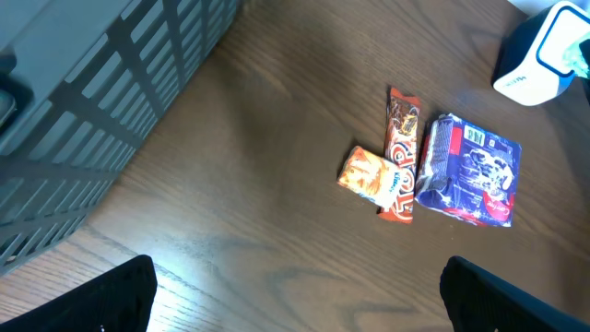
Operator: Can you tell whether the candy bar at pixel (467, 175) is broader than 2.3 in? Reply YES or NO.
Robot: YES.
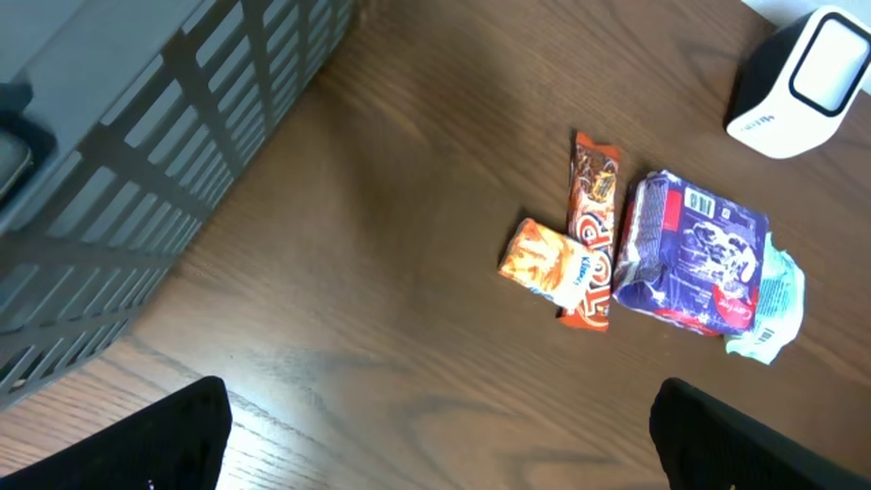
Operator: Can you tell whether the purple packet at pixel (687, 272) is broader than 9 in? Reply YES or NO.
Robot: NO.
